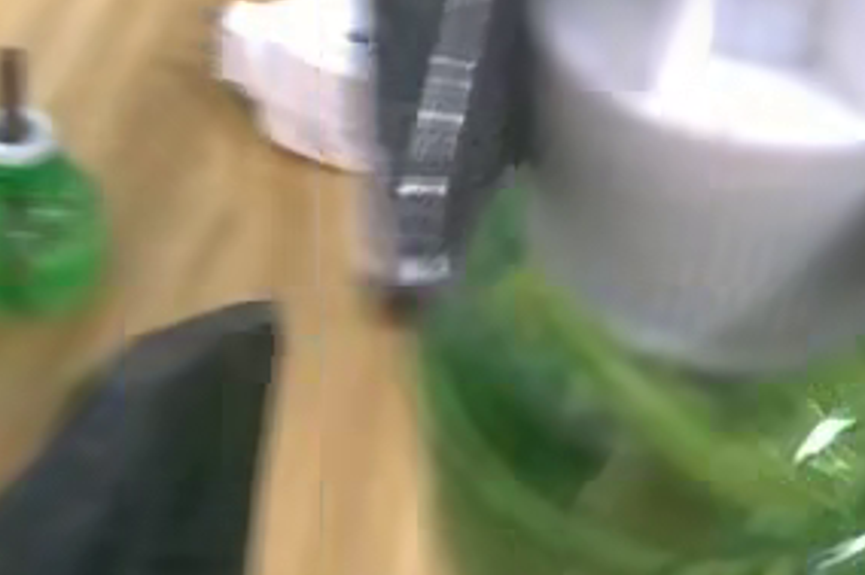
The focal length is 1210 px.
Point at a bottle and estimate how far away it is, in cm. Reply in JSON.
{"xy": [16, 220], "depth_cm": 31.7}
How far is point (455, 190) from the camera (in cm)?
6.5
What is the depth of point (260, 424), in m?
0.08
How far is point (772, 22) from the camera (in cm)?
6.6
